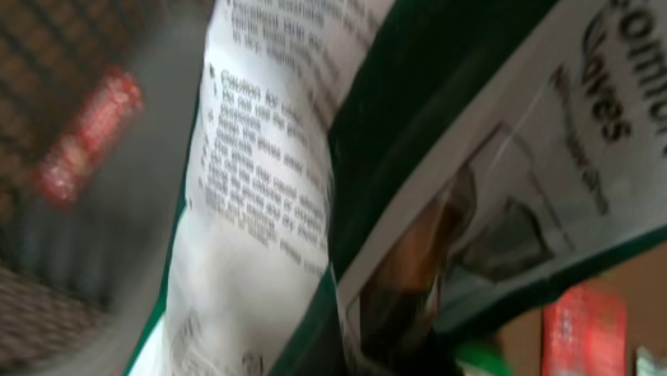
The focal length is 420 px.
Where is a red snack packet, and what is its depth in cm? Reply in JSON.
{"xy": [83, 144], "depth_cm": 46.6}
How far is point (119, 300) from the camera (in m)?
0.414
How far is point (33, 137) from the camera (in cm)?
42.0
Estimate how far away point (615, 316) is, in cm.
49.8
